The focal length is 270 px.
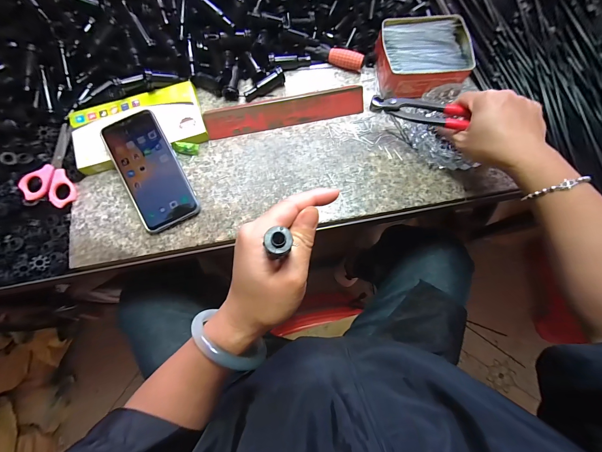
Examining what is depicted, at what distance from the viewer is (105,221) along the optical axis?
363 mm

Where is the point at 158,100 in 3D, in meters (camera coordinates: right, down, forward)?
(-0.205, -0.180, 0.386)

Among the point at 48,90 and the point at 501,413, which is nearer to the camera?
the point at 501,413

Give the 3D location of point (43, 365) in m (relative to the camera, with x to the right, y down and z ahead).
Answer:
(-0.883, 0.478, 0.912)

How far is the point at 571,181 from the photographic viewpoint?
0.859 ft

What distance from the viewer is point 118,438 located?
0.216m

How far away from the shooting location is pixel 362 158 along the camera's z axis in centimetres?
39.1

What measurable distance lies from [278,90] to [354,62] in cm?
12.5

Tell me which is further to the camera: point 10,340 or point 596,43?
point 10,340

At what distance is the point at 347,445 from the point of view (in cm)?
21.2

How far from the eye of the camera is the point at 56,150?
14.62 inches

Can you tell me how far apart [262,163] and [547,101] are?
41.4cm

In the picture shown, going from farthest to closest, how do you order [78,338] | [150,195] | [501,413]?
[78,338], [150,195], [501,413]

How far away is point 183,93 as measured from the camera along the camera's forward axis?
39.4 cm

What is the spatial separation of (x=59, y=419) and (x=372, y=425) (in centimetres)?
131.4

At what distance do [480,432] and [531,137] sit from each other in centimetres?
29.1

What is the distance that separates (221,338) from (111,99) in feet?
1.308

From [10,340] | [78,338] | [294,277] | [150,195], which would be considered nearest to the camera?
[294,277]

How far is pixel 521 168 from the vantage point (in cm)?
28.4

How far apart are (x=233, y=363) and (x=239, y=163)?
26.5cm

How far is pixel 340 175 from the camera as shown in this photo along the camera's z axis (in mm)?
383

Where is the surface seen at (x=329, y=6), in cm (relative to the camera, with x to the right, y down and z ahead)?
(4.6, -35.8, 44.1)

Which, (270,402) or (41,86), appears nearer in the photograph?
(270,402)
